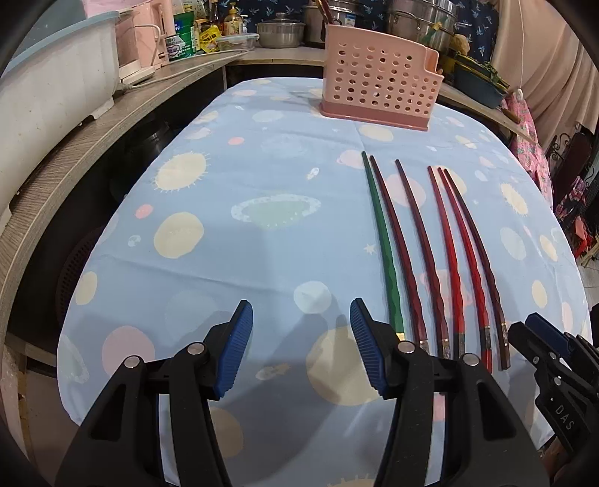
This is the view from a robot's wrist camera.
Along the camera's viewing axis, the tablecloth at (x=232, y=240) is 172 millimetres out.
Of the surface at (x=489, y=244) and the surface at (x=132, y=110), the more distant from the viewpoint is the surface at (x=132, y=110).
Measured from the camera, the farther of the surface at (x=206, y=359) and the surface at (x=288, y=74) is the surface at (x=288, y=74).
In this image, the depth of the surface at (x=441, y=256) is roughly 170 millimetres.
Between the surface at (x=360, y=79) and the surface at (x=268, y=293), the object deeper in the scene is the surface at (x=360, y=79).
